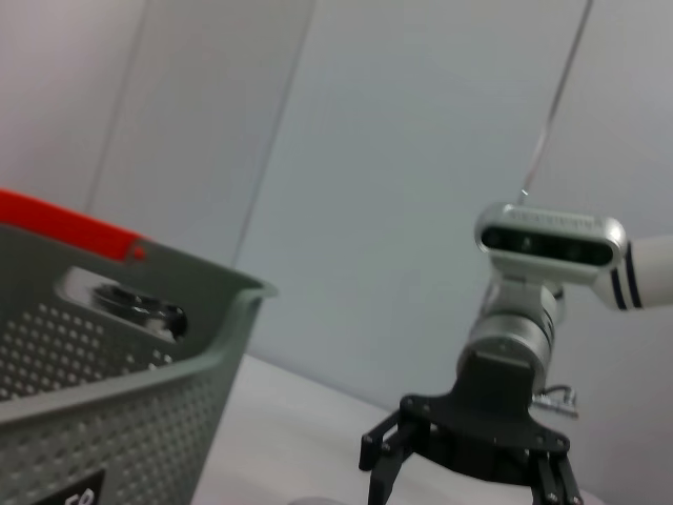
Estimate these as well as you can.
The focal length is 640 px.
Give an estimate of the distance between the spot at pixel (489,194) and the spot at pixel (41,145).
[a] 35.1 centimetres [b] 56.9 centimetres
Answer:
[b] 56.9 centimetres
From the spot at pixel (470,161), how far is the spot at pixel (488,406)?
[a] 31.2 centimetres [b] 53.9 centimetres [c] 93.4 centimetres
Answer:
[b] 53.9 centimetres
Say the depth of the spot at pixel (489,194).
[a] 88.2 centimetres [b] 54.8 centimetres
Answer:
[a] 88.2 centimetres
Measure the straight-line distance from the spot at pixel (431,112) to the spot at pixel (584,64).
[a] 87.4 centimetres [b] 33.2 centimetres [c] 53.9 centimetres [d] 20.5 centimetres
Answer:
[d] 20.5 centimetres
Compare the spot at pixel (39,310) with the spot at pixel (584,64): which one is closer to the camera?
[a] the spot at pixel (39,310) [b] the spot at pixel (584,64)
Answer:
[a] the spot at pixel (39,310)
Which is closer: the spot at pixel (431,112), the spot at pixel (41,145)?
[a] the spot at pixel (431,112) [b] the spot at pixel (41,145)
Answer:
[b] the spot at pixel (41,145)
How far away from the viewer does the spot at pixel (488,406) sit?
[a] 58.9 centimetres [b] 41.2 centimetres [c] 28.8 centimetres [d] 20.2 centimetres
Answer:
[b] 41.2 centimetres
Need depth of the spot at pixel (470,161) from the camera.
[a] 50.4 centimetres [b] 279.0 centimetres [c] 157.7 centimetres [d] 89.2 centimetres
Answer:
[d] 89.2 centimetres
